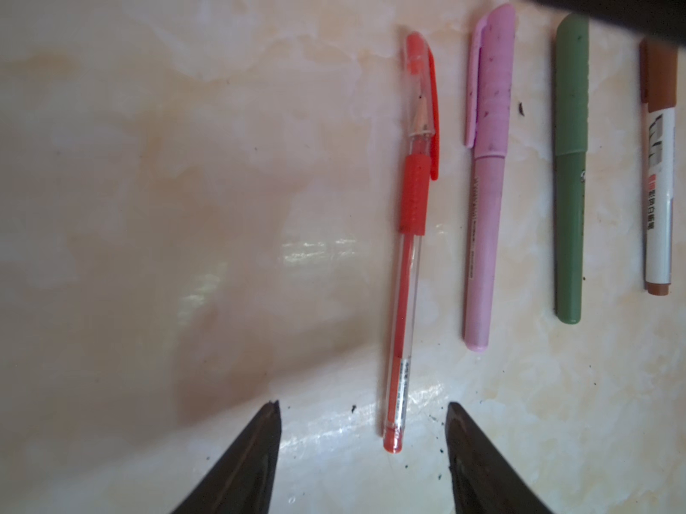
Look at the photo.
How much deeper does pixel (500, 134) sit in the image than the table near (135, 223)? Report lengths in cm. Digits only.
2.0

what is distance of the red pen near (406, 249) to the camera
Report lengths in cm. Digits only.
11.8

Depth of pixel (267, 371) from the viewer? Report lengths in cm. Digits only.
11.1

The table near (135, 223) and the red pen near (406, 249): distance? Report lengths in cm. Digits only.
9.5

